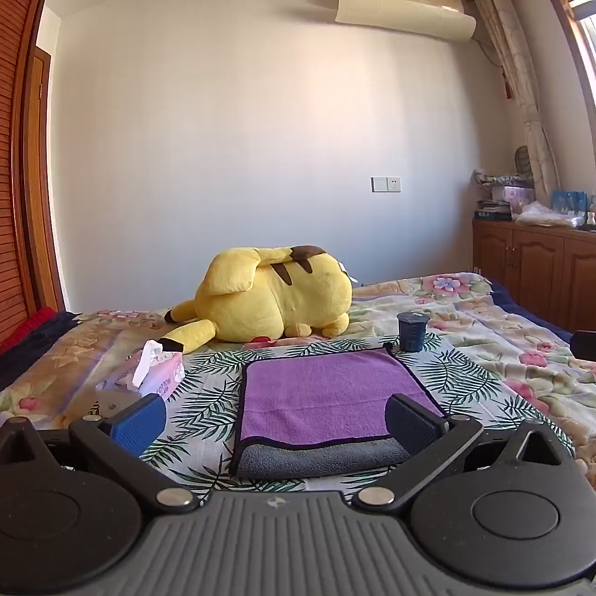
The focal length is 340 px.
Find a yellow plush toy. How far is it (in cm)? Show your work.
Position in the image: (275, 294)
Endpoints: (195, 296), (351, 292)
Apparent span = sqrt((351 - 195)^2 + (296 - 292)^2) = 156 px
True span: about 36.7 cm
Distance = focal length * true span / apparent span = 340 * 36.7 / 156 = 80.0 cm
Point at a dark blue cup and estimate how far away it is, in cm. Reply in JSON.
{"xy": [411, 330], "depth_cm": 60.7}
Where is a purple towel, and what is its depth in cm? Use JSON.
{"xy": [328, 394], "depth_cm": 49.4}
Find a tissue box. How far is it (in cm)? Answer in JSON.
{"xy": [151, 374], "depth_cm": 47.9}
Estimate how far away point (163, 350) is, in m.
0.668
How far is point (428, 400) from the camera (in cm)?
44.5
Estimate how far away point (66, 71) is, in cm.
132.5
